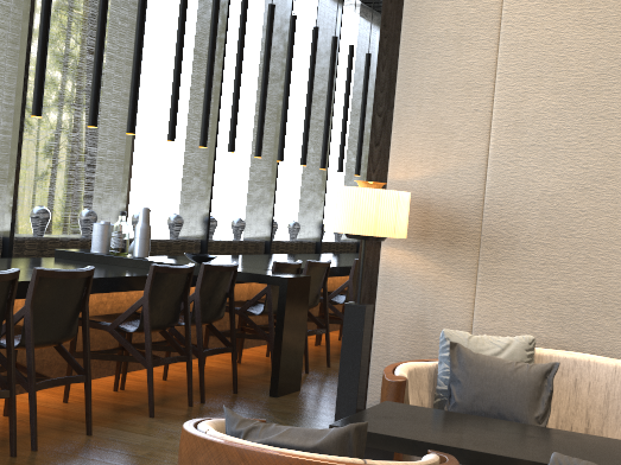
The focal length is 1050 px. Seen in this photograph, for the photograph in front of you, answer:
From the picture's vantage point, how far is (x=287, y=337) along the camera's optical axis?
6.67 m

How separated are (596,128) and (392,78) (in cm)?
99

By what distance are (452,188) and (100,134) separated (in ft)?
14.7

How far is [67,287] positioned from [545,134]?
7.64ft

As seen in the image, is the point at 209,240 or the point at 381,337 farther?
the point at 209,240

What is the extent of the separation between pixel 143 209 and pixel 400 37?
275 cm

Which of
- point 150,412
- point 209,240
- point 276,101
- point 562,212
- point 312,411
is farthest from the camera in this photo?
point 276,101

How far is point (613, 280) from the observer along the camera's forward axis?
463cm

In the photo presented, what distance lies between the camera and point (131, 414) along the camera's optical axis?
18.8 ft

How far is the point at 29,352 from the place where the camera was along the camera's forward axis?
4.76 meters

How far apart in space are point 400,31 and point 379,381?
1.68 m

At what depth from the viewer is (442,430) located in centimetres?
348

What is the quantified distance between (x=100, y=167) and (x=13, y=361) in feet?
13.9

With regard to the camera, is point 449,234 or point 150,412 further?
point 150,412

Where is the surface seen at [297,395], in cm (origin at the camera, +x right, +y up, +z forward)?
(-8, -105, 676)

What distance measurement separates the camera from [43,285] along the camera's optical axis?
4818mm

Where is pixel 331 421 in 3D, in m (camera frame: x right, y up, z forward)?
(0.12, -1.08, 6.03)

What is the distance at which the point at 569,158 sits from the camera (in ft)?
15.5

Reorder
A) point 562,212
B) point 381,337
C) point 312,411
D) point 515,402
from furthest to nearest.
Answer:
point 312,411 > point 381,337 > point 562,212 > point 515,402

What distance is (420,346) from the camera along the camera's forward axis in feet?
16.3

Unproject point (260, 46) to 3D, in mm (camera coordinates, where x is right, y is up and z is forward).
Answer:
(-563, 2099, 11833)

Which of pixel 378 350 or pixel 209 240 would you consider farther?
pixel 209 240

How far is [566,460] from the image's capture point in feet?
8.02
